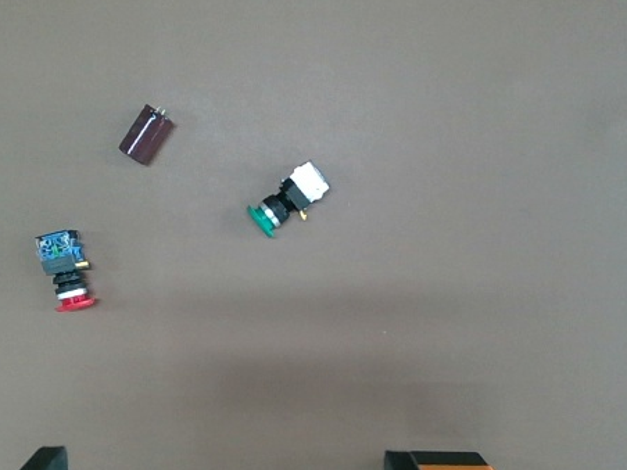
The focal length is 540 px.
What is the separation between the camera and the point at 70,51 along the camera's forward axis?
519mm

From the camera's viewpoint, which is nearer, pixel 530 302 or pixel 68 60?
pixel 68 60

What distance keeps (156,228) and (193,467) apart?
0.260 meters

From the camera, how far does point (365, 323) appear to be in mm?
554

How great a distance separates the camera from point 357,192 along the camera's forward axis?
54.5 centimetres

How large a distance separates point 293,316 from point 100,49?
328mm

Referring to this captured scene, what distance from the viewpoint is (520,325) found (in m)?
0.564

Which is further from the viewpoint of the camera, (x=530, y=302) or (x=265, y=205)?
(x=530, y=302)

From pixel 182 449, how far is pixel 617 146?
0.540m

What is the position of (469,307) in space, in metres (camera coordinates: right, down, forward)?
(0.158, 0.074, 0.559)

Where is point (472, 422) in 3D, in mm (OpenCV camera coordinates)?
(166, 197, 567)

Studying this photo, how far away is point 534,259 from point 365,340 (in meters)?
0.188

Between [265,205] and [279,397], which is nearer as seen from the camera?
[265,205]

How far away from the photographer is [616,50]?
55.3 cm

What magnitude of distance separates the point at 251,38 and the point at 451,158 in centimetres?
22.9

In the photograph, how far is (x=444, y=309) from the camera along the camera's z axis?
0.558 meters

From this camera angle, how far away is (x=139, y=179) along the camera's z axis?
0.531 meters

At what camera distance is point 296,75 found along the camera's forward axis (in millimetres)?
534

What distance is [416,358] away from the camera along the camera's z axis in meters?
0.559

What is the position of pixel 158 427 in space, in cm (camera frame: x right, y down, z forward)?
(-16.4, 20.5, 54.7)

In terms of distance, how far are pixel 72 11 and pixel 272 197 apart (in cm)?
26.8
